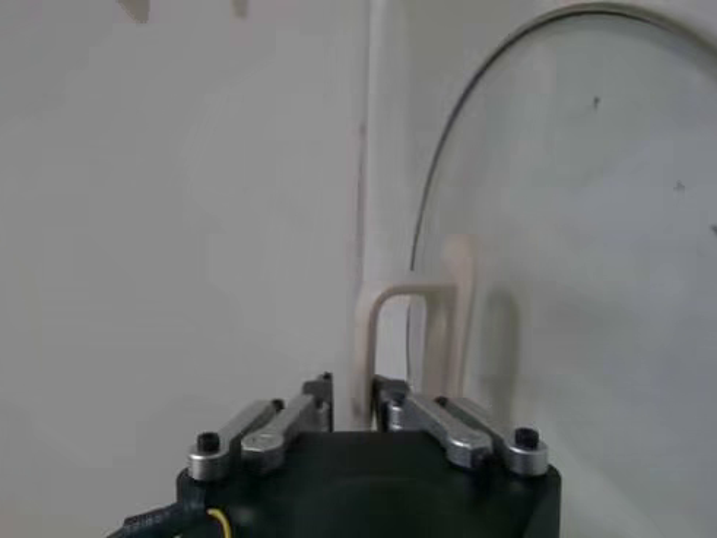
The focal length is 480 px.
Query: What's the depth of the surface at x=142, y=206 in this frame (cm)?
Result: That's 53.3cm.
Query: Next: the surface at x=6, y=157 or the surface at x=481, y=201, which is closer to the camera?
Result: Pretty sure it's the surface at x=481, y=201.
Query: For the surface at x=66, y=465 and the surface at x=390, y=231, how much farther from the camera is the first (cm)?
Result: My estimate is 12.4cm.
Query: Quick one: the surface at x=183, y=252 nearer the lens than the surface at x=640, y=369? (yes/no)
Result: No
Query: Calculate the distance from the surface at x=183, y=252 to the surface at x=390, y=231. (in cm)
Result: The distance is about 25.9cm.
